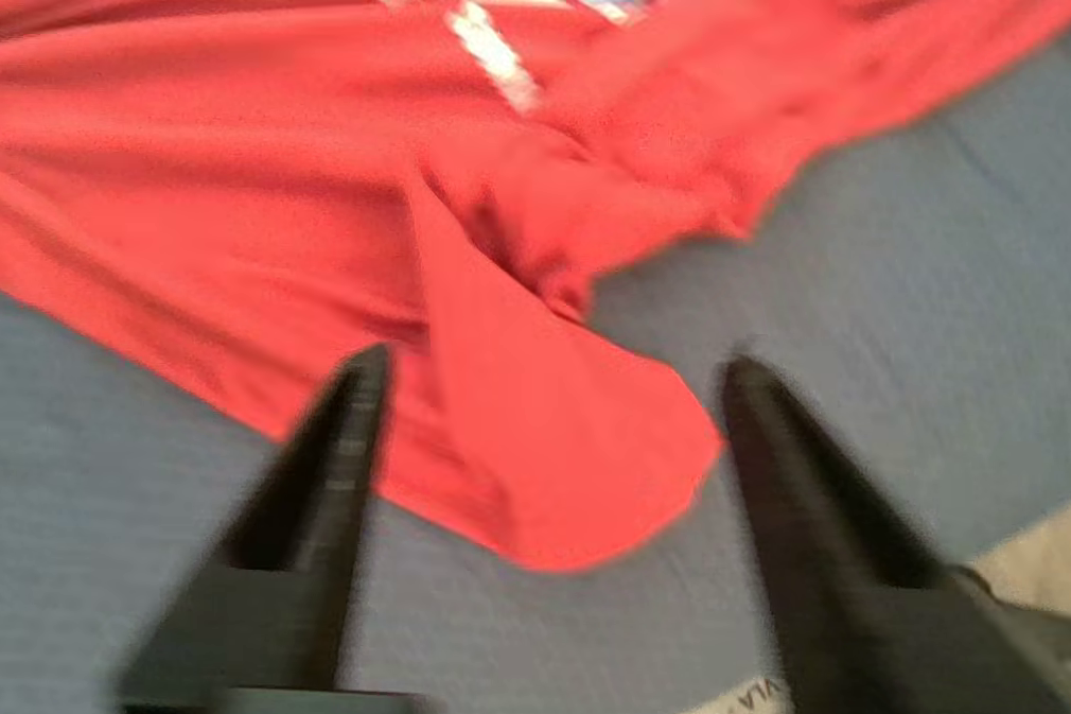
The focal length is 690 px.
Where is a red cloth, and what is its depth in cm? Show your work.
Pixel: (246, 178)
Edge pixels: (458, 42), (458, 532)
Apparent size = 532 − 42 = 490 px
Physical size ≈ 16.9 cm
Depth = focal length × physical size ÷ apparent size = 690 × 16.9 ÷ 490 = 23.8 cm
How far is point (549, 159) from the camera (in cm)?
23.8
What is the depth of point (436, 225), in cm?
22.4
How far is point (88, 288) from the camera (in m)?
0.226
